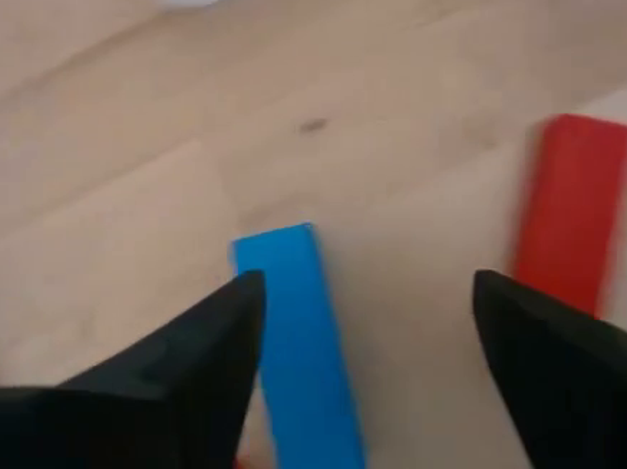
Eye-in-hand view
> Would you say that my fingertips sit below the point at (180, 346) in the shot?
Nope.
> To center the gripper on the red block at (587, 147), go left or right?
Confirmed: right.
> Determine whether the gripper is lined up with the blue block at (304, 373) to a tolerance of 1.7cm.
Nope
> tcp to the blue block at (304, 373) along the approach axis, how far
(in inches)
Looks like 0.5in.
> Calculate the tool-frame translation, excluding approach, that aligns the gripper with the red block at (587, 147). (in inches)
The in-plane displacement from the gripper axis to the red block at (587, 147) amounts to 2.6in right and 1.1in up.
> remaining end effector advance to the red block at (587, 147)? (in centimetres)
Close to 3.4cm.
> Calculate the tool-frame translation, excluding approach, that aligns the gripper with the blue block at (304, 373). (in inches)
It's 0.6in left and 1.2in down in the gripper's frame.
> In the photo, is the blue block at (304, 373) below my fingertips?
Yep.
